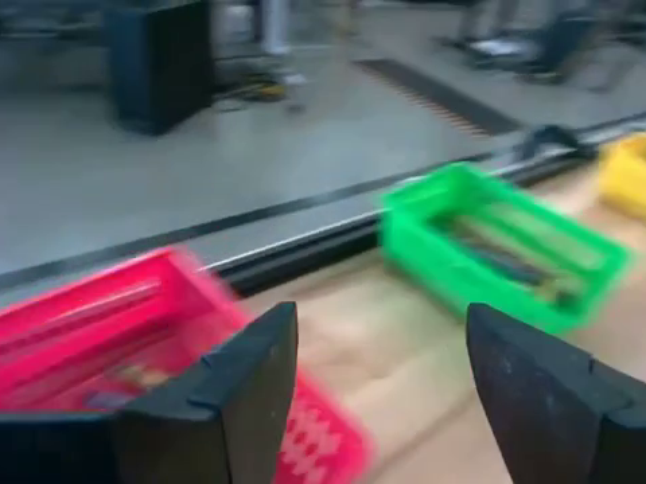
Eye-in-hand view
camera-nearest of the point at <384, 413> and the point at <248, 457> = The point at <248, 457>
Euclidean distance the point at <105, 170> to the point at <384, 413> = 2.0 m
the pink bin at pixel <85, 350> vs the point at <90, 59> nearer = The pink bin at pixel <85, 350>
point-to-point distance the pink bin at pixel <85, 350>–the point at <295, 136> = 2.3 m
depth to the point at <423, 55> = 3.9 m
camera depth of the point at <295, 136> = 2.4 m
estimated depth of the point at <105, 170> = 1.9 m
